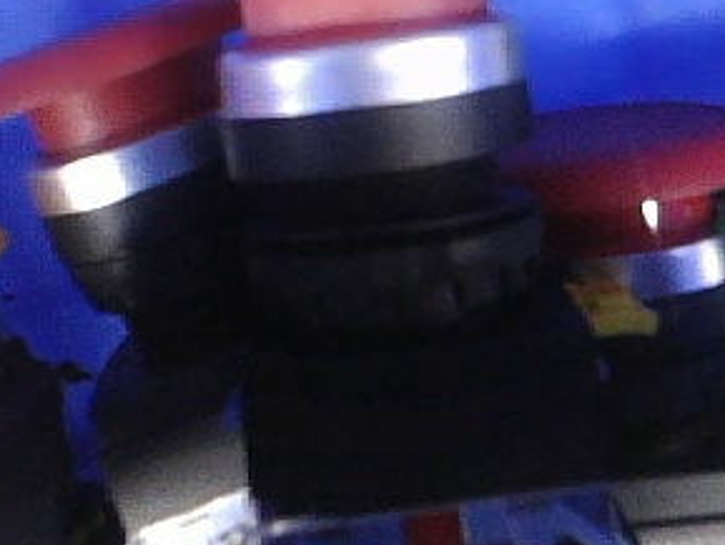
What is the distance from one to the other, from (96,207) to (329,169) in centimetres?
3.4

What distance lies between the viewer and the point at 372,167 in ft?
0.34

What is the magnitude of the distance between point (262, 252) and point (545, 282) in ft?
0.09

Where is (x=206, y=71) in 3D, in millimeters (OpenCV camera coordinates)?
(-16, -21, 127)

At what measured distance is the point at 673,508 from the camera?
137mm

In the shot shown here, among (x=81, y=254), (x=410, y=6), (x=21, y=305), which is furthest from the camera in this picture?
(x=21, y=305)

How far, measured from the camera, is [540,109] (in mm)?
153

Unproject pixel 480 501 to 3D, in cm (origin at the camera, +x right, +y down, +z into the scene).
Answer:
(1.0, 1.9, 10.7)

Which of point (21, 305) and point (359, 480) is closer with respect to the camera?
point (359, 480)

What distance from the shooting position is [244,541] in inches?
5.36

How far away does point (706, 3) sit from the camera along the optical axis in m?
0.15

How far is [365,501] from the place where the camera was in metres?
0.11

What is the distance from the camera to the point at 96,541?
0.14 metres

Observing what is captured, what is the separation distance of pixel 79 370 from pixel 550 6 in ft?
0.24

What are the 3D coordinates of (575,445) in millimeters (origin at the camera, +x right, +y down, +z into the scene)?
(18, 15, 106)

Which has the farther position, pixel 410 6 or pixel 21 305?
pixel 21 305

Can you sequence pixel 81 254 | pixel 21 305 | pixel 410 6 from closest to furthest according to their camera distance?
pixel 410 6 → pixel 81 254 → pixel 21 305

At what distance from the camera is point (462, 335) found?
0.11 meters

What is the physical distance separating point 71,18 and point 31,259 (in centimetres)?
3.0

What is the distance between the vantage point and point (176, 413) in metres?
0.14

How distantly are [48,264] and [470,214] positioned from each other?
6.9 cm

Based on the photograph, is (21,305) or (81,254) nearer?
(81,254)

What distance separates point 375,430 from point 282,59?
0.03m
